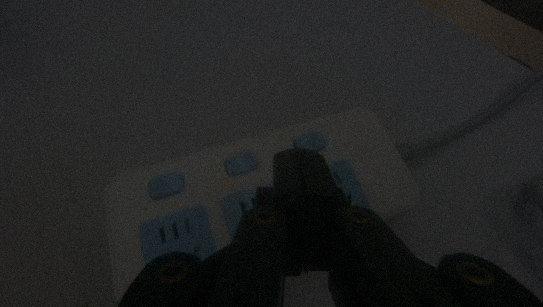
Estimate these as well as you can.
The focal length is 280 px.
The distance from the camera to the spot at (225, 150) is 16.1 centimetres.
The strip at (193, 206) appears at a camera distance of 14.5 centimetres.
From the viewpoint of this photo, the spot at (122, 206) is 14.3 centimetres away.
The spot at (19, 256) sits 15.5 centimetres from the camera.
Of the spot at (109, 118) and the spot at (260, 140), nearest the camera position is the spot at (260, 140).
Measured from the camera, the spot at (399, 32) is 25.7 centimetres away.
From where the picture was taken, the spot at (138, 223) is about 14.0 centimetres away.
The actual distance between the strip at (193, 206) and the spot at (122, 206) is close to 3.7 centimetres.
